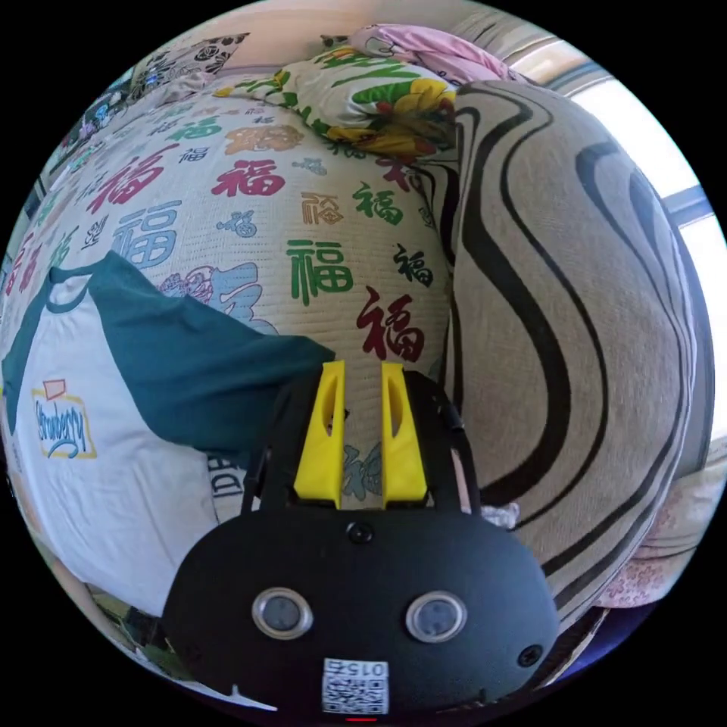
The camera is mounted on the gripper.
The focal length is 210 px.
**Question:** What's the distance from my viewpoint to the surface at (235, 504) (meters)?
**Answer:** 0.184 meters

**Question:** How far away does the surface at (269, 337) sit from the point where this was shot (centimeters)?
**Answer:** 21.8 centimeters

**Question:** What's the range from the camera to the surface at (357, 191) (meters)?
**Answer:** 0.301 meters

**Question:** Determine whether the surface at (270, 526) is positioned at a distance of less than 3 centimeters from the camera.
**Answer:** no

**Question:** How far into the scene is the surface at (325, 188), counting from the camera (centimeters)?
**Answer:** 28.1 centimeters

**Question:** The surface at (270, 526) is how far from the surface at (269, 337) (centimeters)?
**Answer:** 20.6 centimeters

